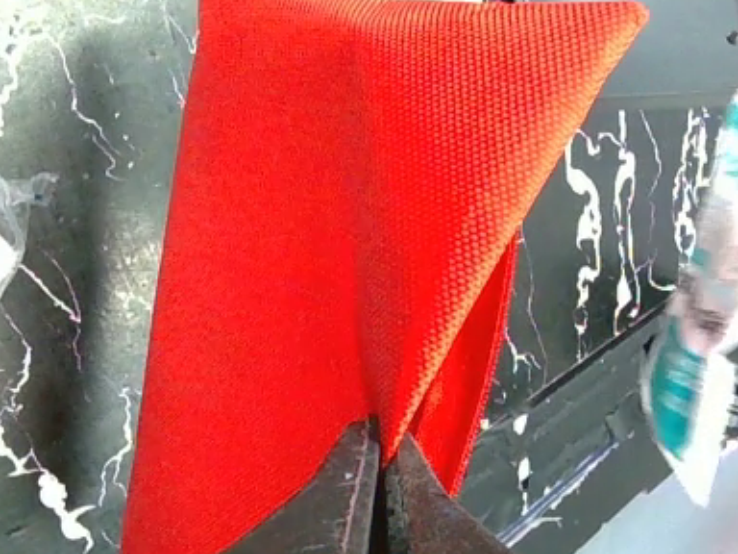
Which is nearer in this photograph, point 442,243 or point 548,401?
point 442,243

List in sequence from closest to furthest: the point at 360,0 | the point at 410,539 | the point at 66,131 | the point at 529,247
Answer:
the point at 410,539, the point at 360,0, the point at 66,131, the point at 529,247

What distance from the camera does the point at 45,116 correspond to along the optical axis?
245 millimetres

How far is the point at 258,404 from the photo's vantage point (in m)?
0.162

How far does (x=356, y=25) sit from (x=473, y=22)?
2.4 cm

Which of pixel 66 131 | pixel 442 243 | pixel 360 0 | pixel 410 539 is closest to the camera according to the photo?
pixel 410 539

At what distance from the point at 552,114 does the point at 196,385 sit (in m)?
0.099

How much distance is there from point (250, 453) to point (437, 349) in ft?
0.193

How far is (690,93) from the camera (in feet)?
1.093

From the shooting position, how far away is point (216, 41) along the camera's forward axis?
0.177 metres

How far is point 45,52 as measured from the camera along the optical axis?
9.56 inches

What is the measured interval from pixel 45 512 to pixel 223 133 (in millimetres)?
163

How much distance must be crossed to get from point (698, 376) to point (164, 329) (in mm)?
139

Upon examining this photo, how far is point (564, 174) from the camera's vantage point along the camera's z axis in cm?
41.1

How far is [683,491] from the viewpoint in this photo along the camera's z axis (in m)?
0.556

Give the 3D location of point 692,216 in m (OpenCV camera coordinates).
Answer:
(0.218, -0.040, 0.504)

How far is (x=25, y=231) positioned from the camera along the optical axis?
23.9 centimetres

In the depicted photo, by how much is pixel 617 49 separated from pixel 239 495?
0.382 feet

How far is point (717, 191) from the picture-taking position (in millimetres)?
178

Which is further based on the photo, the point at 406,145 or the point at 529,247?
the point at 529,247

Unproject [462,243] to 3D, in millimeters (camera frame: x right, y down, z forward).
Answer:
(15, -5, 125)

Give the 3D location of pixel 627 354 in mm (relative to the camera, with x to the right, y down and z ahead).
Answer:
(167, 50, 479)

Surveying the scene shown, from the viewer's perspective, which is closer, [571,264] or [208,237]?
[208,237]
